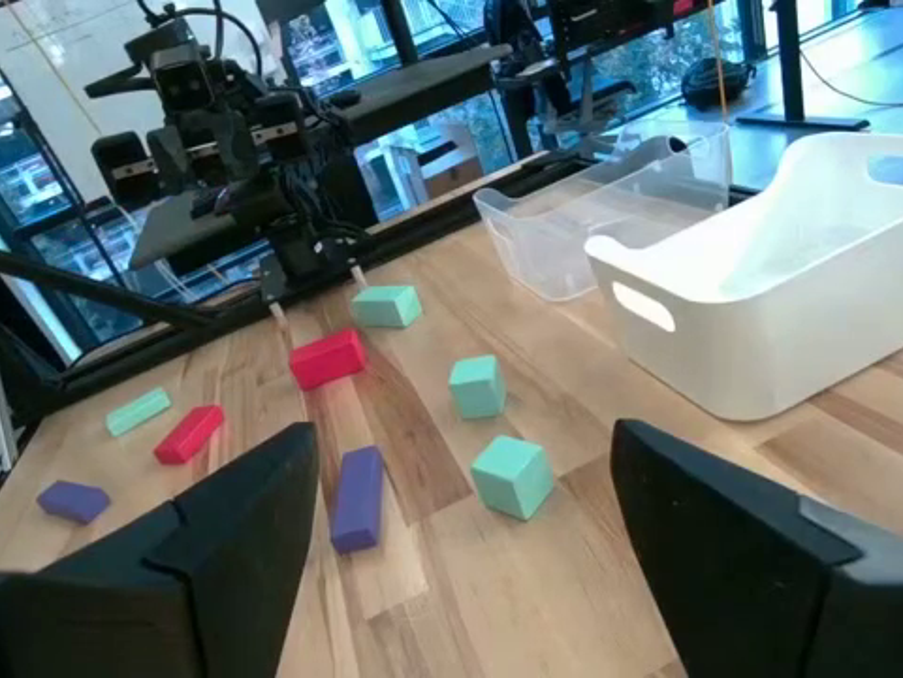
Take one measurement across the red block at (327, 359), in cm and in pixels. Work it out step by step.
Real span ≈ 6.3 cm
Endpoints: (294, 372), (361, 346)
Span in pixels = √((361 − 294)² + (372 − 346)²) = 72 px
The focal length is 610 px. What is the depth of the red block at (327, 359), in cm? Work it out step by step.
Distance from the camera = focal length × real span / span in pixels = 610 × 6.3 / 72 = 53.4 cm
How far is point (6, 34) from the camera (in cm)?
241.7
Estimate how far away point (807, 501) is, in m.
0.073
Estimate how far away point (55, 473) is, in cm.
57.6
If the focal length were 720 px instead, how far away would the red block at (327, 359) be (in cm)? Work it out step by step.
Distance from the camera = focal length × real span / span in pixels = 720 × 6.3 / 72 = 63.0 cm
